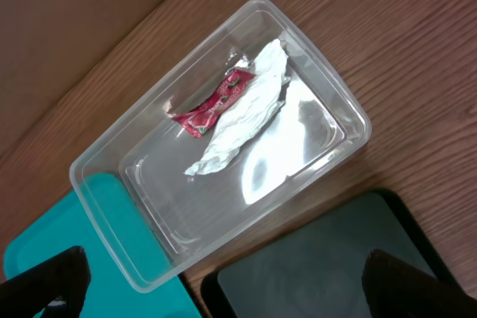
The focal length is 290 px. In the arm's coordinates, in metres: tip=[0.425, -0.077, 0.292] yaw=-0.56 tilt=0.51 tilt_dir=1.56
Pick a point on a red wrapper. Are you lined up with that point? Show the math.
Red wrapper: at (196, 120)
Spot straight below the gripper: (288, 183)
Offset right in the image: about -0.120 m
Offset up in the image: about 0.084 m
Image right, in the arm's axes = (cos(yaw), sin(yaw)) = (cos(-0.56), sin(-0.56)) = (0.847, -0.531)
Image up, in the arm's axes = (-sin(yaw), cos(yaw)) = (0.531, 0.847)
Move = offset right * image right + offset up * image up = -0.120 * (0.847, -0.531) + 0.084 * (0.531, 0.847) = (-0.057, 0.135) m
Target = tip + move = (0.425, -0.077) + (-0.057, 0.135) = (0.368, 0.058) m
Distance to move = sqrt((-0.057)^2 + 0.135^2) = 0.147 m
Lined up (within 0.02 m)? 0.147 >= 0.02, so no
